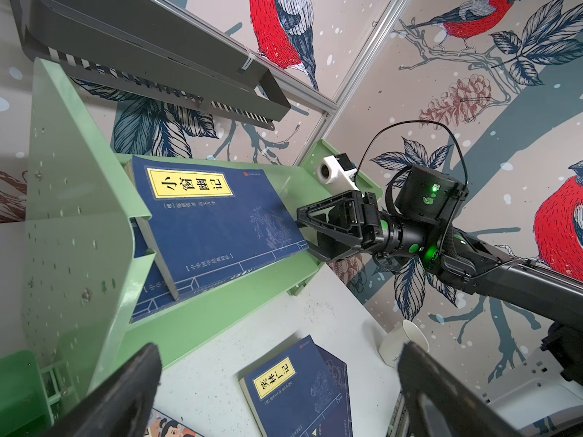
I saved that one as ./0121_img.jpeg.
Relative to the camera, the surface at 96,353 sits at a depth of 168 mm.
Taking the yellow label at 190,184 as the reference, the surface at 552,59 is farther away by 312 mm.
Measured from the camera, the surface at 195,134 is 600 mm away.
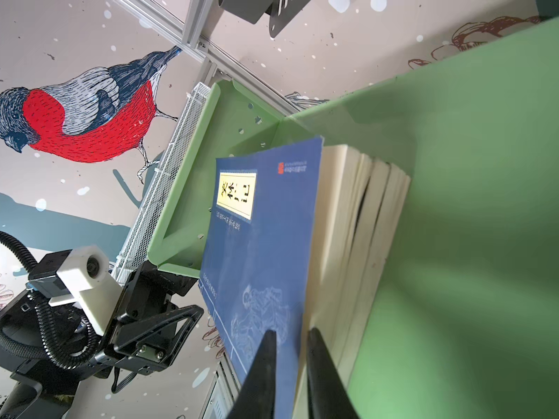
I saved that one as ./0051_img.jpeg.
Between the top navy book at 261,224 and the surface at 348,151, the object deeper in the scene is the top navy book at 261,224.
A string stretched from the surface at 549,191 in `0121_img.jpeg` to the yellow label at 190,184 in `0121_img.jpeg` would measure 791 mm.
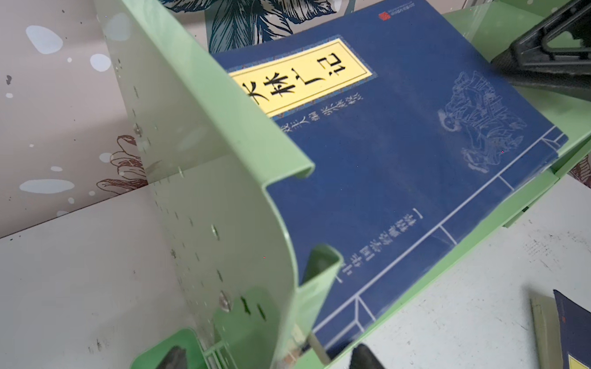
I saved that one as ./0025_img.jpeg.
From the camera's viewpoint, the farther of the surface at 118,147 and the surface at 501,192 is the surface at 118,147.
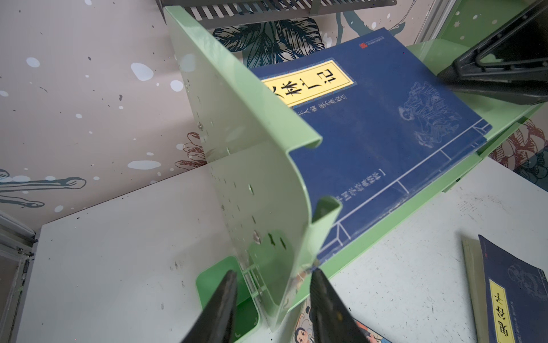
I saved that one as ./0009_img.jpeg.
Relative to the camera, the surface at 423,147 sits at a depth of 134 mm.
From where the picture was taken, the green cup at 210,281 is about 270 mm away.
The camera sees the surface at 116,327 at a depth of 309 mm.
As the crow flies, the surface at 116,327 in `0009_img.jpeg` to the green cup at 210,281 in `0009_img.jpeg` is 190 mm.
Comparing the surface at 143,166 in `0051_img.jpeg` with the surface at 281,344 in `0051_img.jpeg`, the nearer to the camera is the surface at 281,344 in `0051_img.jpeg`.
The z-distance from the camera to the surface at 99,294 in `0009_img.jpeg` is 336 mm.
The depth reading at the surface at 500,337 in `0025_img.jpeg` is 419 mm.
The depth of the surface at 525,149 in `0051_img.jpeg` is 85 mm.
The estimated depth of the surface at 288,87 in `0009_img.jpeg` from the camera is 149 mm.
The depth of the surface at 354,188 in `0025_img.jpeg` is 135 mm.
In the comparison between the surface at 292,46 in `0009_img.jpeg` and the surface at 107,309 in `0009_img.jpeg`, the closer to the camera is the surface at 107,309 in `0009_img.jpeg`.
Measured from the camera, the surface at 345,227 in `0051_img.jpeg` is 97 mm away.
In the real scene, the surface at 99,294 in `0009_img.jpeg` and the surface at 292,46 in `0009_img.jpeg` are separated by 616 mm, point to point.
